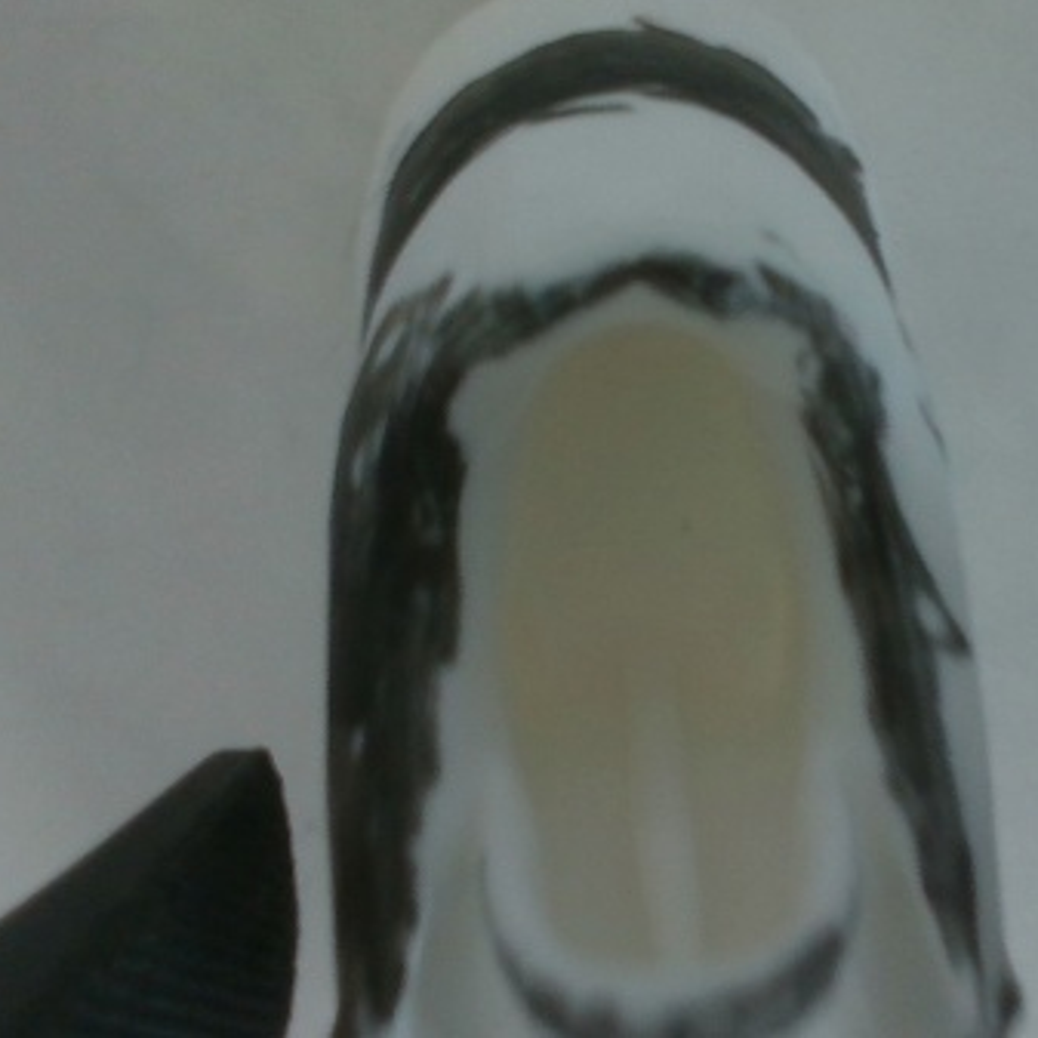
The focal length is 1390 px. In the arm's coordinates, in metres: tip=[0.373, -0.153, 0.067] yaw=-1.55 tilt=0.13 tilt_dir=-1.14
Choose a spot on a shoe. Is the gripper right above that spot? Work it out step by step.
Shoe: at (657, 759)
Spot straight below the gripper: (725, 847)
Offset right in the image ≈ -0.007 m
Offset up in the image ≈ 0.016 m
Image right, in the arm's axes = (cos(yaw), sin(yaw)) = (cos(-1.55), sin(-1.55)) = (0.021, -1.000)
Image up, in the arm's axes = (-sin(yaw), cos(yaw)) = (1.000, 0.021)
Move = offset right × image right + offset up × image up = -0.007 × (0.021, -1.000) + 0.016 × (1.000, 0.021) = (0.016, 0.007) m
Target = tip + move = (0.373, -0.153) + (0.016, 0.007) = (0.389, -0.146) m
Distance to move = √(0.016² + 0.007²) = 0.017 m
Lined up (within 0.02 m)? 0.017 < 0.02, so yes
